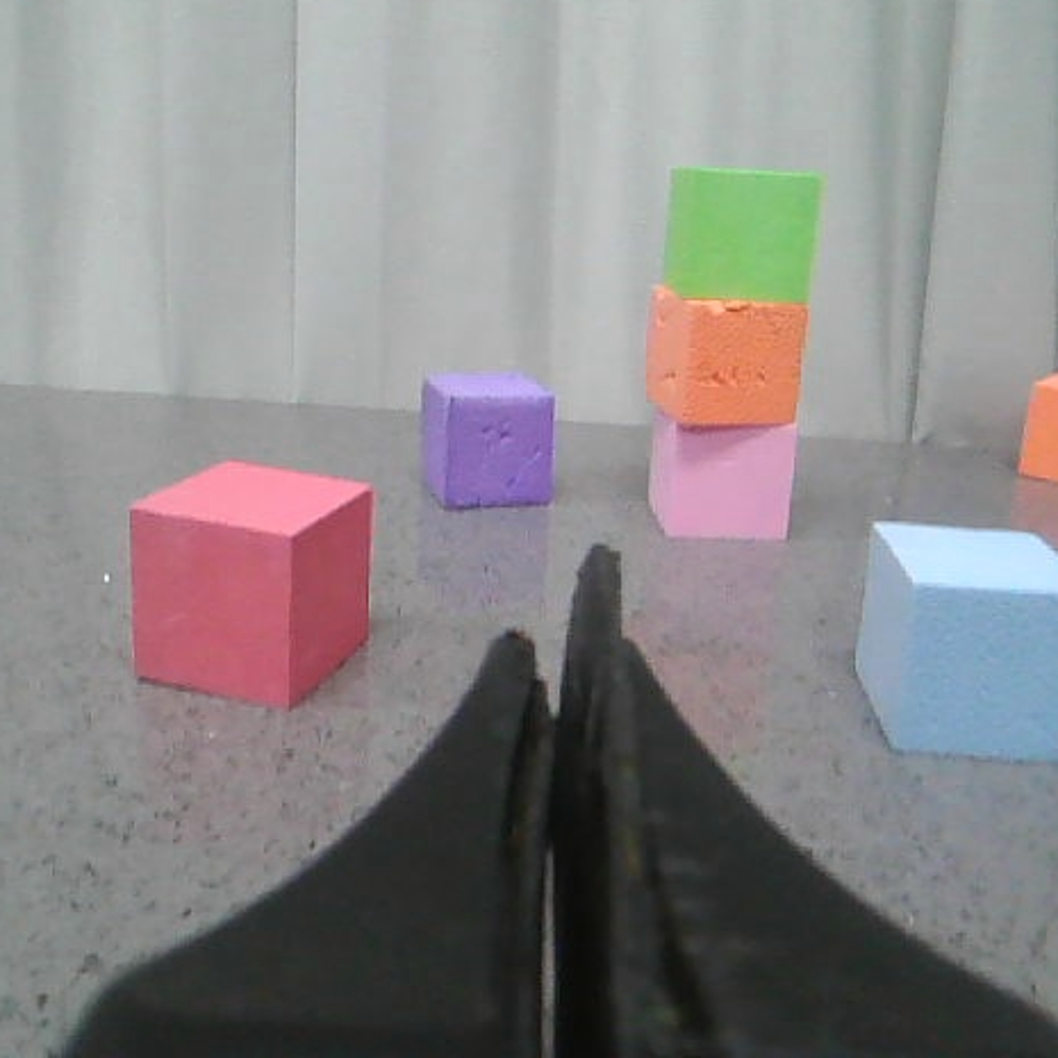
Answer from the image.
If you edit the photo so the pink cube at (x=251, y=556) and the green cube at (x=742, y=226) trade places, would the pink cube at (x=251, y=556) then be on the right or left of the green cube at (x=742, y=226)?

right

If the goal is to get the green cube at (x=742, y=226) farther from the photo's vertical midline, should I tap its right or left side?

left

Rebuilding this photo as paper cutout layers, should the pink cube at (x=251, y=556) be placed in front of the green cube at (x=742, y=226)?

yes

Tearing strips off a print of this image starting at its bottom, which of the green cube at (x=742, y=226) or the pink cube at (x=251, y=556) is torn away first?

the pink cube

Suppose the pink cube at (x=251, y=556) and the green cube at (x=742, y=226) were aligned directly in front of the lens, one behind the other. Which would be hidden, the green cube at (x=742, y=226) or the pink cube at (x=251, y=556)?

the green cube

